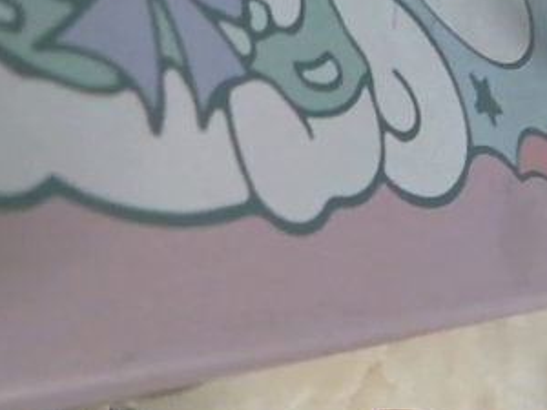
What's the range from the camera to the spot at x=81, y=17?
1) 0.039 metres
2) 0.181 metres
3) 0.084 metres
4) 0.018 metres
1
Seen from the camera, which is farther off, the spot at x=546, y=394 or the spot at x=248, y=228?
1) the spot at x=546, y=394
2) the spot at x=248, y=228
1
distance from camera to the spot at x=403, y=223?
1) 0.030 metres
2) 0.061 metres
2
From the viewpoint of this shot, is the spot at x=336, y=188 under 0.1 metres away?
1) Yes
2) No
1
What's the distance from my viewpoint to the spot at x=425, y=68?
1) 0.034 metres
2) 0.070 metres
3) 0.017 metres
2
